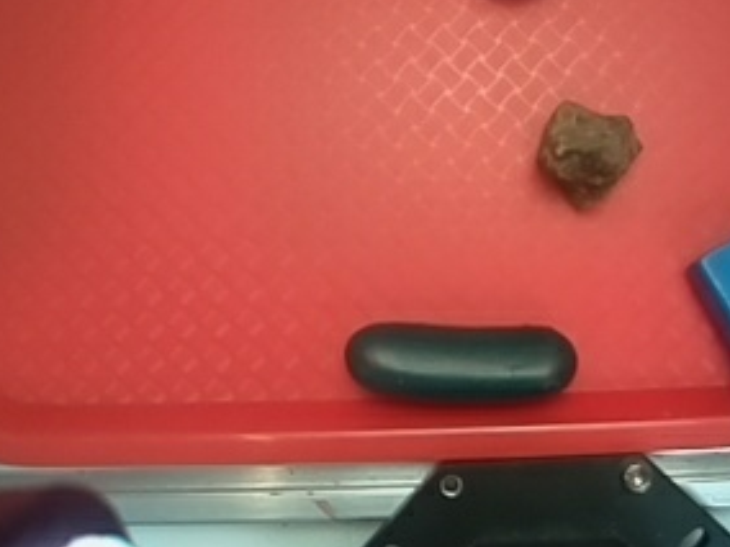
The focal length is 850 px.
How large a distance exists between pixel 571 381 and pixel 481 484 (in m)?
0.043

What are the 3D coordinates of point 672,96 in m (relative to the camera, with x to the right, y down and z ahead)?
(0.103, -0.060, 0.277)

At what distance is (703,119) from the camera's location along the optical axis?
27.5 centimetres

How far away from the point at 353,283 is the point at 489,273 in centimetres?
4.6

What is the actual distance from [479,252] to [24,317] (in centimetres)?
15.4

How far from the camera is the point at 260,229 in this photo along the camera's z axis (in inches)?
11.42

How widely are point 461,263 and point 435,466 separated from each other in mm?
67

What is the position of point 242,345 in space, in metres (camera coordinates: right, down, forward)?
(-0.041, 0.024, 0.290)

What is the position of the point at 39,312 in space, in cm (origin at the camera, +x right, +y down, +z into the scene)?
(-10.9, 1.3, 29.7)

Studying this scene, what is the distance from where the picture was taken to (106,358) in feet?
0.966

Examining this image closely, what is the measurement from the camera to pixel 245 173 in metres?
0.291

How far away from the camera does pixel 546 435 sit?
26.6cm

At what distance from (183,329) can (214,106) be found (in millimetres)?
76

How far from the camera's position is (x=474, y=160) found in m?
0.283

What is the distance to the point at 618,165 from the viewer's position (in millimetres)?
248

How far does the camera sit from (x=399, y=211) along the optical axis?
28.5 centimetres

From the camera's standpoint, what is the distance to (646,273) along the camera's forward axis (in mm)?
276

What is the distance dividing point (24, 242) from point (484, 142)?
0.159m
